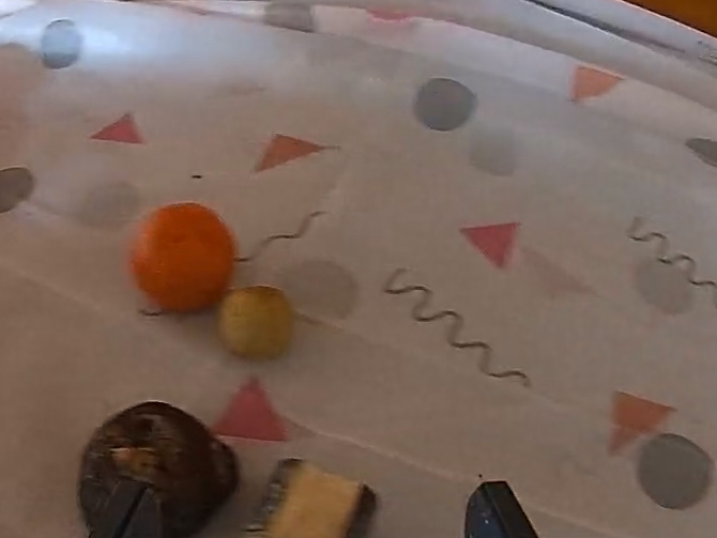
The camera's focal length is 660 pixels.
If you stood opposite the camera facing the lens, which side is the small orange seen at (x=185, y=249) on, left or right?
right

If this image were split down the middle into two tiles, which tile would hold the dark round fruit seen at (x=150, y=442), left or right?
left

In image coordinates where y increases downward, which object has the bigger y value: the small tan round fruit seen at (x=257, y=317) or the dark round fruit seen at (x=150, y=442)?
the dark round fruit

